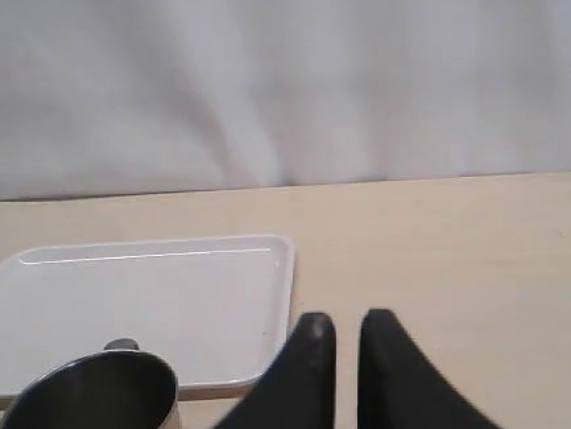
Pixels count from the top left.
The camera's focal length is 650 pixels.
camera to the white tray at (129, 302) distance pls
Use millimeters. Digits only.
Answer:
554
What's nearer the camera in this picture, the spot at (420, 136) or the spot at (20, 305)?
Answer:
spot at (20, 305)
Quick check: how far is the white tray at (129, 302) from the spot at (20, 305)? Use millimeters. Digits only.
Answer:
95
